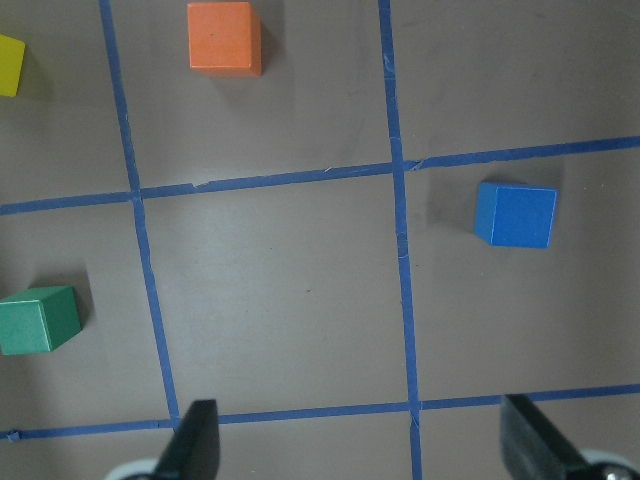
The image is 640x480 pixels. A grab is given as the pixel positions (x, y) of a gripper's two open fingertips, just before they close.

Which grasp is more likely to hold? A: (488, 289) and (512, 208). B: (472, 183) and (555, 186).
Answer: B

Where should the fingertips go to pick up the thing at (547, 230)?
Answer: [[465, 208], [556, 208]]

